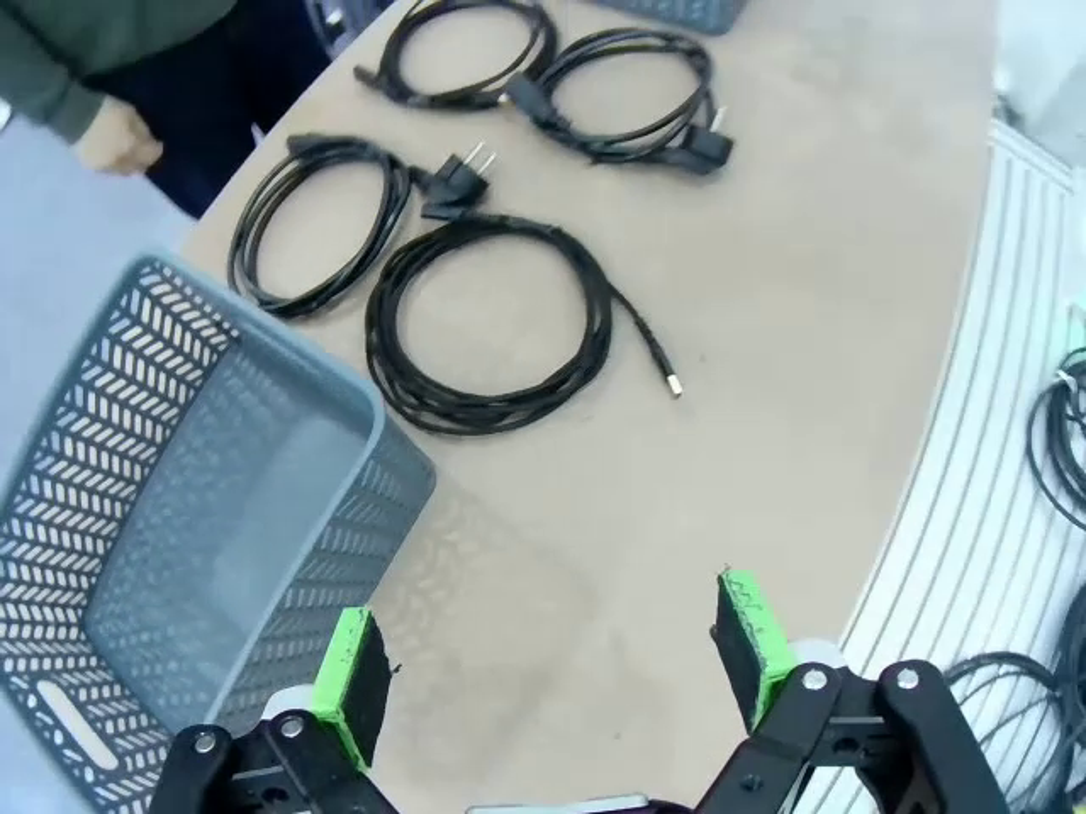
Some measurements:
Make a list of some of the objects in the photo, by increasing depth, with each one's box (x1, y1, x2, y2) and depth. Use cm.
1. gray plastic basket: [0, 256, 434, 814], 39.6 cm
2. coiled black power cable: [367, 214, 682, 436], 39.8 cm
3. coiled black power cable: [506, 27, 733, 175], 40.5 cm
4. coiled black power cable: [227, 134, 416, 319], 46.1 cm
5. coiled black power cable: [1027, 349, 1086, 531], 46.9 cm
6. coiled black power cable: [355, 0, 558, 110], 47.1 cm

